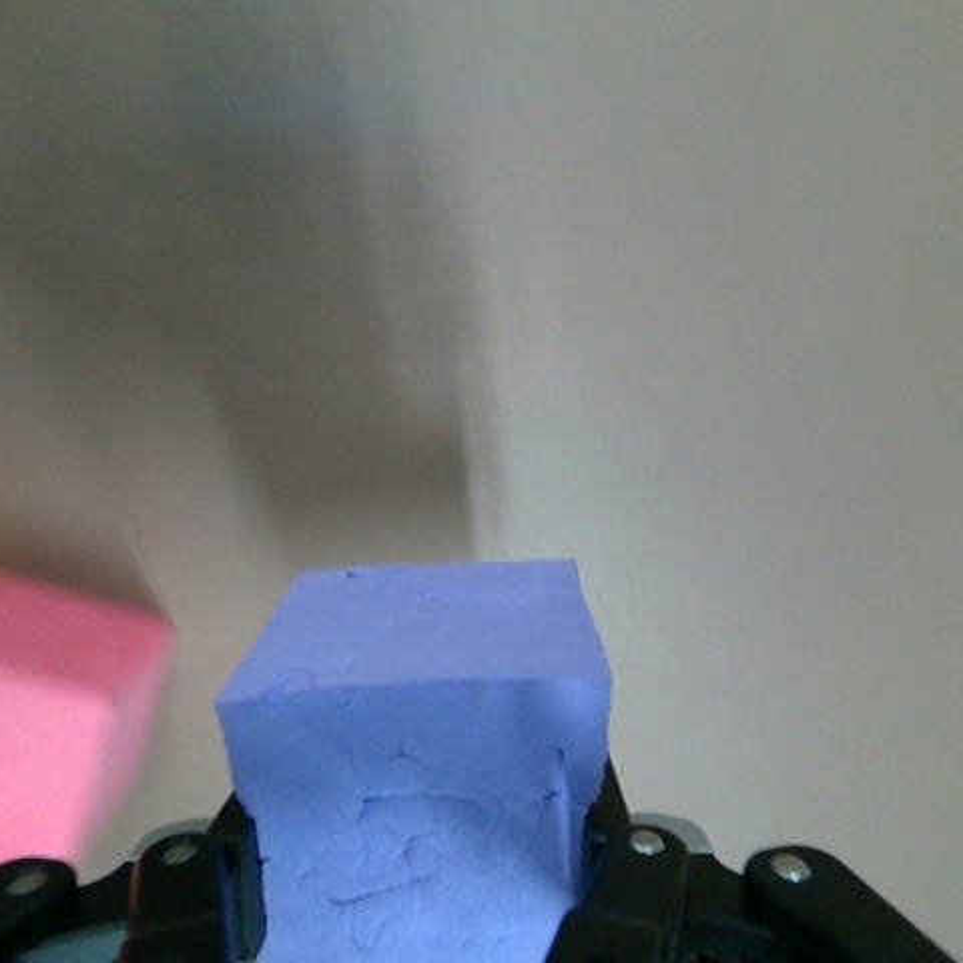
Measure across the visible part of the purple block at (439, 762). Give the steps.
Actual size ~ 5.8 cm
Edges: (231, 762), (604, 762)
Apparent size = 604 - 231 = 373 px
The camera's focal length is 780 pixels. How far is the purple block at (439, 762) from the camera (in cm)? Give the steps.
Depth = focal length * actual size / apparent size = 780 * 5.8 / 373 = 12.1 cm
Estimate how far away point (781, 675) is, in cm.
29.1
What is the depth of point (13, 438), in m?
0.250
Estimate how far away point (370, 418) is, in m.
0.259
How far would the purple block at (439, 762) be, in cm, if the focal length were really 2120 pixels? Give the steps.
Depth = focal length * actual size / apparent size = 2120 * 5.8 / 373 = 33.0 cm
